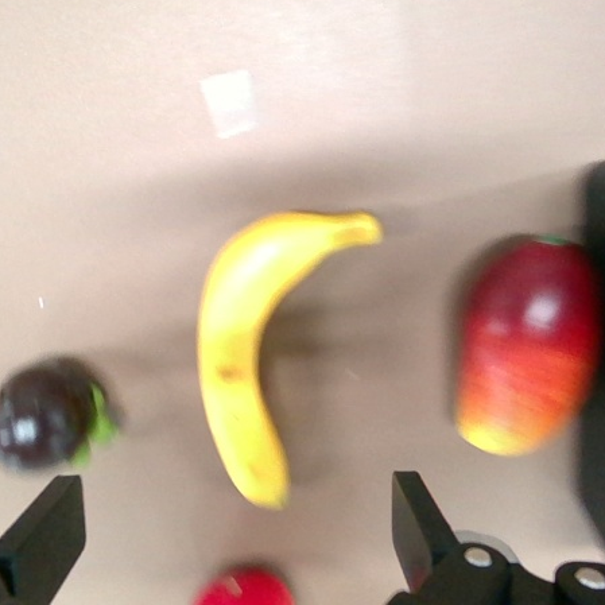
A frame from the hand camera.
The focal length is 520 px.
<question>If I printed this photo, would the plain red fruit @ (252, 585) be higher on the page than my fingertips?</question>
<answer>no</answer>
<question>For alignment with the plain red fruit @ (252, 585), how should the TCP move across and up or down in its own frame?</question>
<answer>0.2 in to the left, 5.8 in down</answer>
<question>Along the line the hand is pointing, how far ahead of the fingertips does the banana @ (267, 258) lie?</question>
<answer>roughly 4.0 in</answer>
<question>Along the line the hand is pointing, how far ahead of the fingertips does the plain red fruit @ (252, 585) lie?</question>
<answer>roughly 6.4 in</answer>
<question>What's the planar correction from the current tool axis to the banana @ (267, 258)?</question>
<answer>0.3 in to the right, 2.7 in up</answer>
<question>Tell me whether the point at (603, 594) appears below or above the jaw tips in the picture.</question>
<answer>below</answer>
